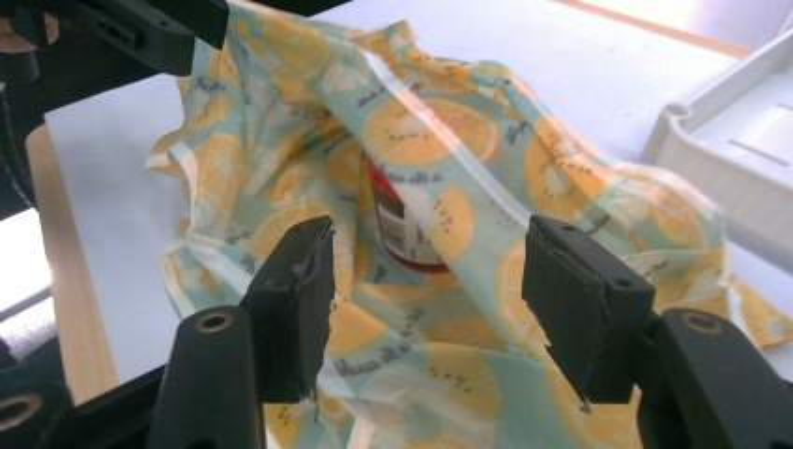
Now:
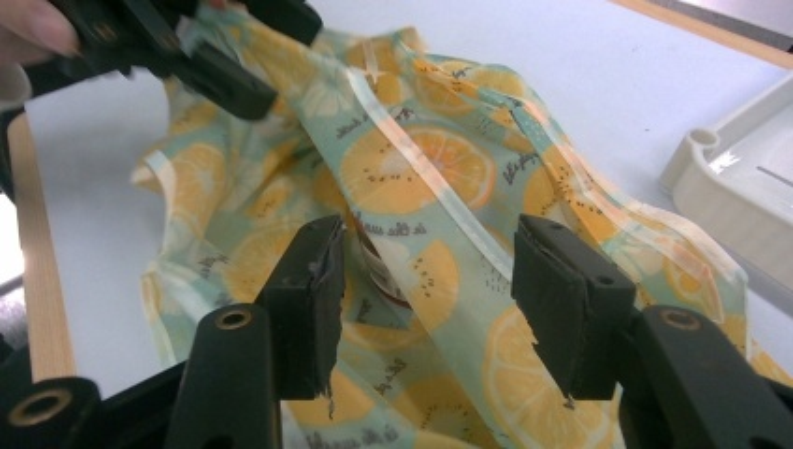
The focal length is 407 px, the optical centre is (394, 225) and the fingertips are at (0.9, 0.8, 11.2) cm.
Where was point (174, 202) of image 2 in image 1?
[197, 185]
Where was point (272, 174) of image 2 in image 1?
[286, 161]
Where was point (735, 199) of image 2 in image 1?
[711, 159]
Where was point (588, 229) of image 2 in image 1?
[580, 187]
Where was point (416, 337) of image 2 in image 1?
[431, 290]
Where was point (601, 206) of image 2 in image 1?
[590, 167]
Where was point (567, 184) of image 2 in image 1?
[558, 149]
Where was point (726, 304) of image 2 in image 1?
[709, 240]
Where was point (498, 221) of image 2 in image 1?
[504, 174]
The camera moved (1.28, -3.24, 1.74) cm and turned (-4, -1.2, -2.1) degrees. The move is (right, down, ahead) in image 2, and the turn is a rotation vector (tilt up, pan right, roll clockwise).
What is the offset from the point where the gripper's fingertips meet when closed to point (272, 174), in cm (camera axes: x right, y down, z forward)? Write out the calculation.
Same point in image 1: (286, 161)
Lens distortion: small
Corrected for the turn = (286, 161) rotated by (4, 1.2, 2.1) degrees = (297, 128)
Parallax in y = 128 - 174 = -46 px
Pixels from centre = 128 - 225 = -97 px
Depth = (focal length * move down - pixels from centre * move ahead) / parallax = (407 * (-3.24) - (-97) * 1.74) / (-46) = (-1318.68 - (-168.78)) / (-46) = -1149.9 / (-46) = 25.0 cm
Right of the camera = (x - centre x) * depth / focal length = (272 - 394) * 25.0 / 407 = -7.5 cm
Down from the camera = (y - centre y) * depth / focal length = (174 - 225) * 25.0 / 407 = -3.1 cm
From the fingertips = (right, down, depth) - fingertips = (-7.5, -3.1, 25.0) - (0.9, 0.8, 11.2) = (-8.4, -3.9, 13.8) cm
Would the fingertips close on that exact spot? no
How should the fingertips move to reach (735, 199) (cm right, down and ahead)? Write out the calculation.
Same point in image 1: (711, 159)
Lens distortion: small
Corrected for the turn = (711, 159) rotated by (4, 1.2, 2.1) degrees = (732, 140)
Parallax in y = 140 - 199 = -59 px
Pixels from centre = 140 - 225 = -85 px
Depth = (focal length * move down - pixels from centre * move ahead) / parallax = (407 * (-3.24) - (-85) * 1.74) / (-59) = (-1318.68 - (-147.9)) / (-59) = -1170.78 / (-59) = 19.8 cm
Right of the camera: about 16.8 cm
Down from the camera: about -1.3 cm
From the fingertips = (right, down, depth) - fingertips = (16.8, -1.3, 19.8) - (0.9, 0.8, 11.2) = (15.9, -2.1, 8.6) cm
Would the fingertips close on that exact spot? no
